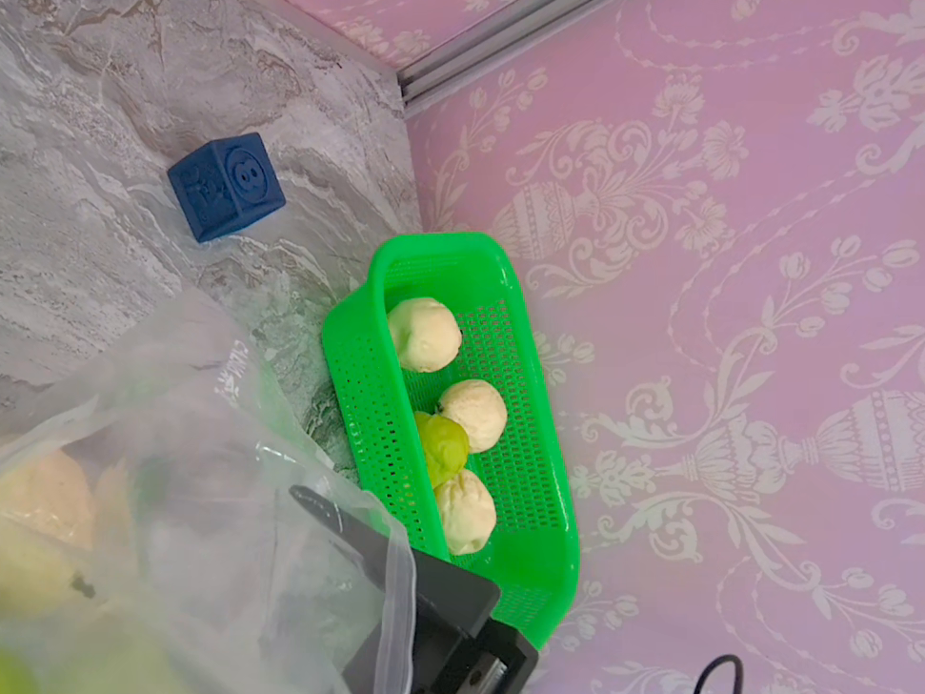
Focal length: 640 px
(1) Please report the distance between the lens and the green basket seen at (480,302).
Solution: 70.5 centimeters
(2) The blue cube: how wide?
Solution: 7.3 centimeters
